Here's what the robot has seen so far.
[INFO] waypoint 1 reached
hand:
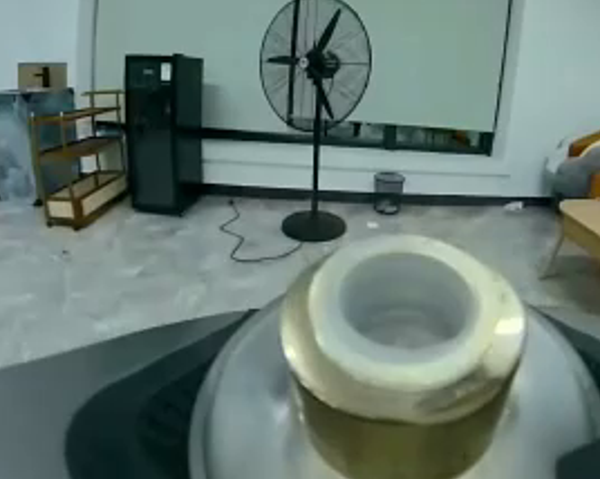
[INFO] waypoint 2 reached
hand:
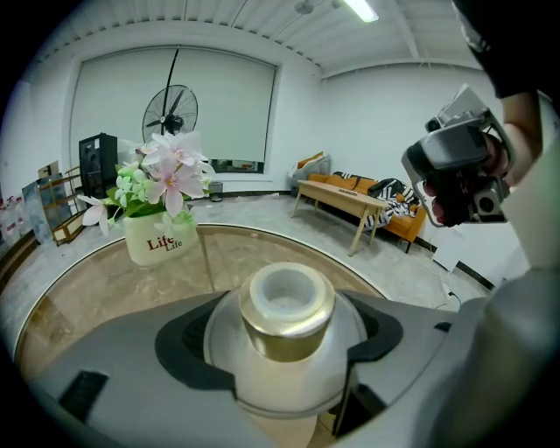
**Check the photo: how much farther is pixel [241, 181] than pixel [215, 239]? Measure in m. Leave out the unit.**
1.99

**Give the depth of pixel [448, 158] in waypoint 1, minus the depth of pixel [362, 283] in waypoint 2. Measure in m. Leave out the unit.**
2.48

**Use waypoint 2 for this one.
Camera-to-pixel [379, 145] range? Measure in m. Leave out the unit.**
1.71

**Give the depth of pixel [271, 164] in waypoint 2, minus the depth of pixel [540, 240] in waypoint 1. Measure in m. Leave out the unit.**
0.34

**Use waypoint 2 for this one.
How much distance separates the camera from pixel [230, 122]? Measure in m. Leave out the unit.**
1.84

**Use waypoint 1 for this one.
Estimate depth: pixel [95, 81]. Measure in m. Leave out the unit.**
2.75

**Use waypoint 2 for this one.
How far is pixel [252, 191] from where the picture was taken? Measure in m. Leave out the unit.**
2.45

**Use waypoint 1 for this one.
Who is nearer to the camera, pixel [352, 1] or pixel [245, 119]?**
pixel [352, 1]

